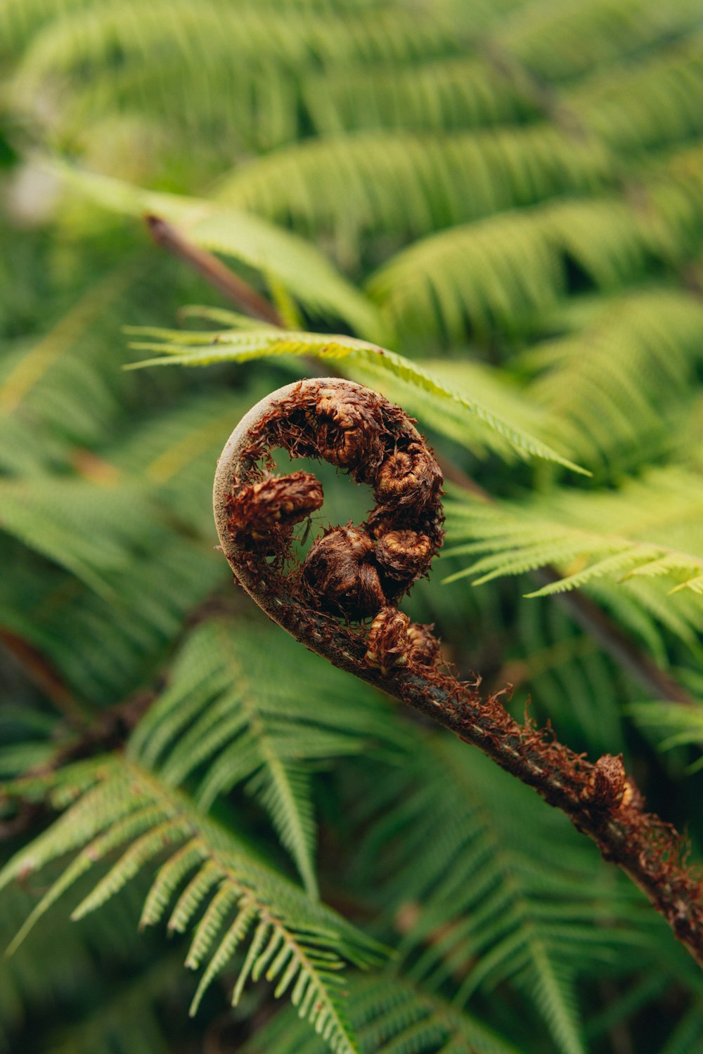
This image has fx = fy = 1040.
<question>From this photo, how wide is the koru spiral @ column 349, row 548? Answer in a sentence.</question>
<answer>The real width of the koru spiral @ column 349, row 548 is roughly 7.3 cm.</answer>
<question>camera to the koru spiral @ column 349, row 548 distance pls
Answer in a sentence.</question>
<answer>In camera coordinates, the koru spiral @ column 349, row 548 has a depth of 34.1 cm.</answer>
